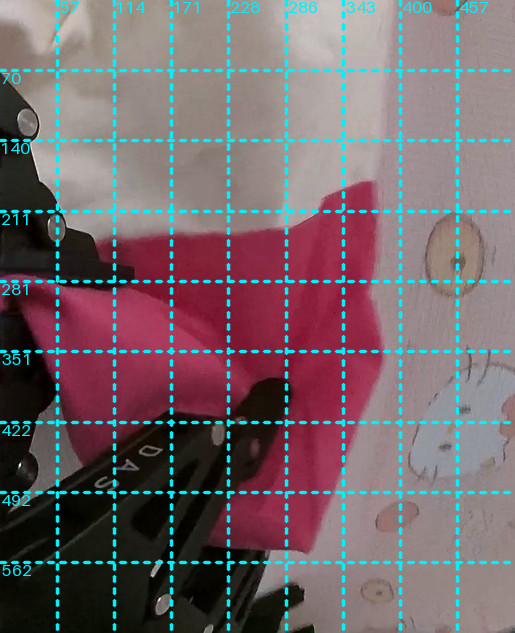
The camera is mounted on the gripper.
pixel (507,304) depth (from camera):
26.7 centimetres
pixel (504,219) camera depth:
24.4 centimetres
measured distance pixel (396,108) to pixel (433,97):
4.2 centimetres
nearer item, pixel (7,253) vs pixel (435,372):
pixel (7,253)
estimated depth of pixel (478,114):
21.7 centimetres
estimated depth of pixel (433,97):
22.3 centimetres
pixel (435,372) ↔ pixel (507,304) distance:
9.9 centimetres
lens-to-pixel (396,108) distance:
22.9 centimetres
